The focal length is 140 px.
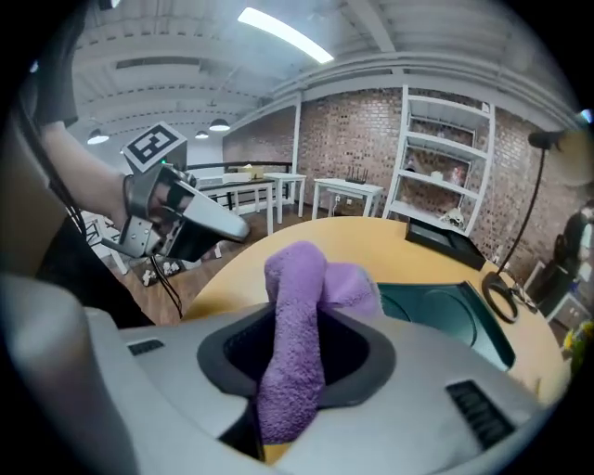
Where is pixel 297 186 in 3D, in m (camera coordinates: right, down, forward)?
(-0.017, -1.115, 3.260)

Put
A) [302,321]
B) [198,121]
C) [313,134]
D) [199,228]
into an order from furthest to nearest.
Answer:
[198,121]
[313,134]
[199,228]
[302,321]

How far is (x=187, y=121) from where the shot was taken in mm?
3346

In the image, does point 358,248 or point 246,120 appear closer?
point 358,248

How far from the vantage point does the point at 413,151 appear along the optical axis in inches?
58.01

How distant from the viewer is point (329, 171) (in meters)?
2.603

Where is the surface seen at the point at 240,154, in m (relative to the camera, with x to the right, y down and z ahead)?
(-2.156, -2.974, 4.652)

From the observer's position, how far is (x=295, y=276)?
0.317 ft

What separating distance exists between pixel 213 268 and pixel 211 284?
4.447ft

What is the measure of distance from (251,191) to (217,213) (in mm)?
3195

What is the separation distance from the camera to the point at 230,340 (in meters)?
0.051

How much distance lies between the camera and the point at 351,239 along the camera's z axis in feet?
1.300

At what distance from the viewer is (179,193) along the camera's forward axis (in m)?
0.121

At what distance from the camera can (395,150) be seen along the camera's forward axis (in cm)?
166.6

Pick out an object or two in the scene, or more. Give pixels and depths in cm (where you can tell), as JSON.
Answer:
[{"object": "tray", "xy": [445, 312]}, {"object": "cloth", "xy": [294, 305], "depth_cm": 8.5}]

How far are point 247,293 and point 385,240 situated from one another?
1.356 ft

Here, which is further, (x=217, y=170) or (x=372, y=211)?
(x=217, y=170)

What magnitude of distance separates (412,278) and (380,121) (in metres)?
2.545
